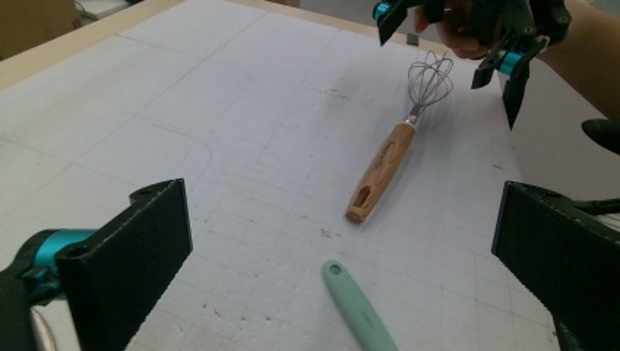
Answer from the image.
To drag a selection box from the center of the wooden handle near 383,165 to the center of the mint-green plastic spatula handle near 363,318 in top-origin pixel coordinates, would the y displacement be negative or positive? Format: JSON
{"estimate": "positive"}

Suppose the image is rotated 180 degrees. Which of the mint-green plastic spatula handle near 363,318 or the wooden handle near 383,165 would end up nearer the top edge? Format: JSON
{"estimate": "the mint-green plastic spatula handle"}

